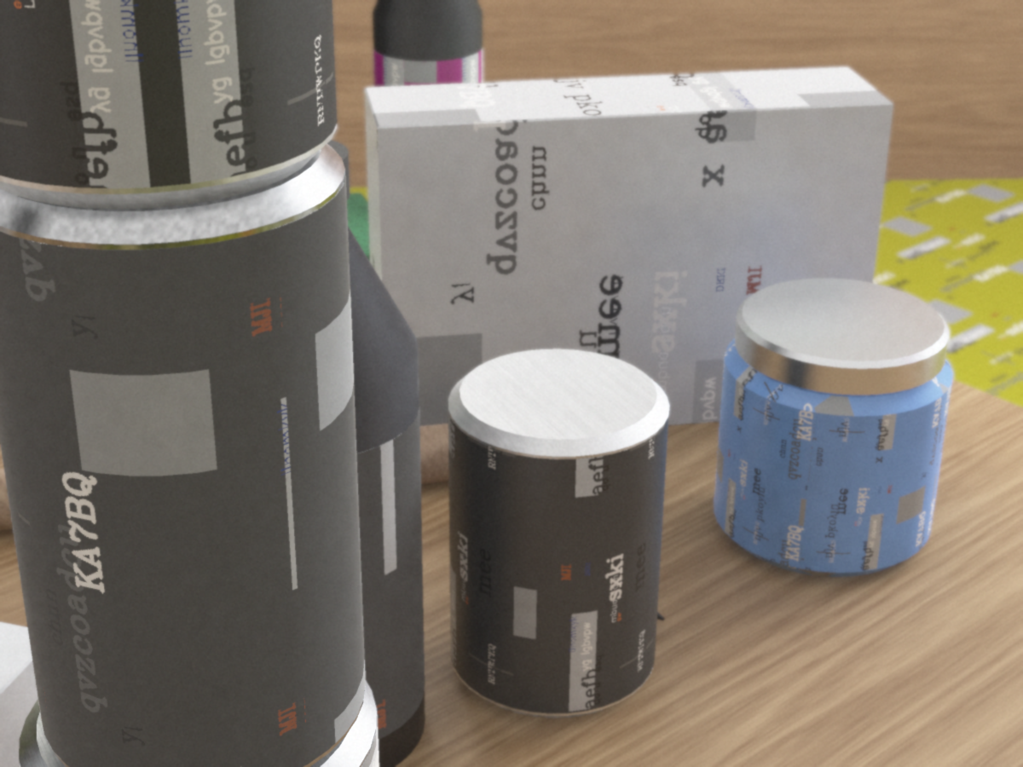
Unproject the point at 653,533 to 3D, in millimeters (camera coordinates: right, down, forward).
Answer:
(48, 50, 561)

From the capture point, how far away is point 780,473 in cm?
63.9

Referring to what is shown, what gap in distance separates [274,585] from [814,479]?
0.366 metres

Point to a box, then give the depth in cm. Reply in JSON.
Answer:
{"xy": [616, 214], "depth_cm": 71.6}

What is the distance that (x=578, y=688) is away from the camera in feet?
1.862

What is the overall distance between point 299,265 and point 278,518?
0.155 ft

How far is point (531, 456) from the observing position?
0.527 metres

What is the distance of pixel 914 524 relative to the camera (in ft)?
2.142

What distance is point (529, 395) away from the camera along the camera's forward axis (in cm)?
55.5

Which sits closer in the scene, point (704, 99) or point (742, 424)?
point (742, 424)

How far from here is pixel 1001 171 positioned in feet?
12.335

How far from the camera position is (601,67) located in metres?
3.596

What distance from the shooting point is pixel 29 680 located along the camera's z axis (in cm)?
54.7

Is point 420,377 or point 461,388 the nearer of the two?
point 461,388

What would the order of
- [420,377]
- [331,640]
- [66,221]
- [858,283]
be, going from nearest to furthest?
[66,221]
[331,640]
[858,283]
[420,377]

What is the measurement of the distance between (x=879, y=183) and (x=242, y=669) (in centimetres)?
49.4

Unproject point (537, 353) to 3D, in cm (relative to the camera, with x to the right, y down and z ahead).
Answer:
(0.9, -1.1, 58.3)

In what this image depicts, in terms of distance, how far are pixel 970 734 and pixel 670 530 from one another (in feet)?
0.523
